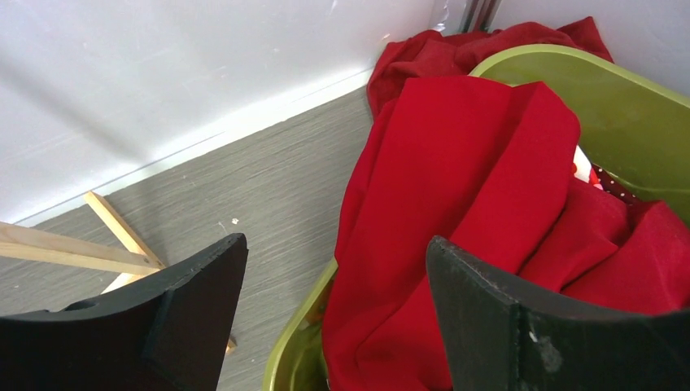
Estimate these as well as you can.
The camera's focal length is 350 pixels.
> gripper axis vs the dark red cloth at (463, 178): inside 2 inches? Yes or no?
no
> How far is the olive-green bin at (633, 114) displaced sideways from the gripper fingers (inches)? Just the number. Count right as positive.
+9.9
